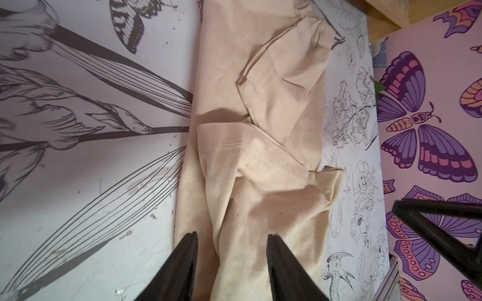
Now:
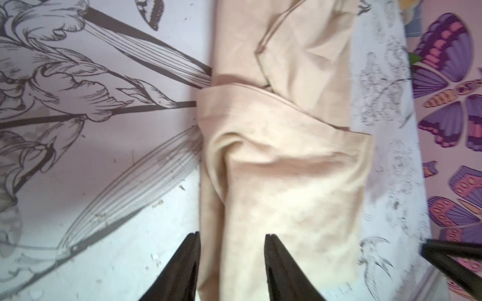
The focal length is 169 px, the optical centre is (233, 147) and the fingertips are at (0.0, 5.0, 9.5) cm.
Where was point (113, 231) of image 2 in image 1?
[73, 268]
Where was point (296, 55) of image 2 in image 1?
[274, 85]
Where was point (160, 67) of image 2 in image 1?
[136, 91]
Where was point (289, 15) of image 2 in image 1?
[270, 46]
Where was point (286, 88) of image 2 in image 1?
[265, 116]
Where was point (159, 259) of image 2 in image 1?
[124, 294]
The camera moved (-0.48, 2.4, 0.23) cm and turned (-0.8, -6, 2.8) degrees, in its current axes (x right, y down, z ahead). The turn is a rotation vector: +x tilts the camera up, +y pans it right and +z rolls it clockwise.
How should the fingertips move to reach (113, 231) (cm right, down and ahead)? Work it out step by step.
In image 1: (73, 268)
Lens distortion: small
Corrected for the turn = (73, 268) rotated by (0.8, 6, -2.8) degrees = (110, 261)
Parallax in y = 261 - 231 = 30 px
Pixels from centre = 261 - 147 = 114 px
Depth = (focal length * move down - pixels from centre * move ahead) / parallax = (169 * 2.4 - 114 * 0.23) / 30 = (405.6 - 26.22) / 30 = 379.38 / 30 = 12.6 cm
Right of the camera ≈ -8.9 cm
Down from the camera ≈ 5.9 cm
Offset = (right, down, depth) - fingertips = (-8.9, 5.9, 12.6) - (0.0, 5.0, 9.5) = (-8.9, 0.9, 3.1) cm
Between the fingers? no
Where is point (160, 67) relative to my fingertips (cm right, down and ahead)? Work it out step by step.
In image 1: (136, 91)
Lens distortion: small
Corrected for the turn = (136, 91) rotated by (0.8, 6, -2.8) degrees = (155, 96)
Parallax in y = 96 - 67 = 29 px
Pixels from centre = 96 - 147 = -51 px
Depth = (focal length * move down - pixels from centre * move ahead) / parallax = (169 * 2.4 - (-51) * 0.23) / 29 = (405.6 - (-11.73)) / 29 = 417.33 / 29 = 14.4 cm
Right of the camera ≈ -6.3 cm
Down from the camera ≈ -6.4 cm
Offset = (right, down, depth) - fingertips = (-6.3, -6.4, 14.4) - (0.0, 5.0, 9.5) = (-6.3, -11.4, 4.9) cm
Between the fingers? no
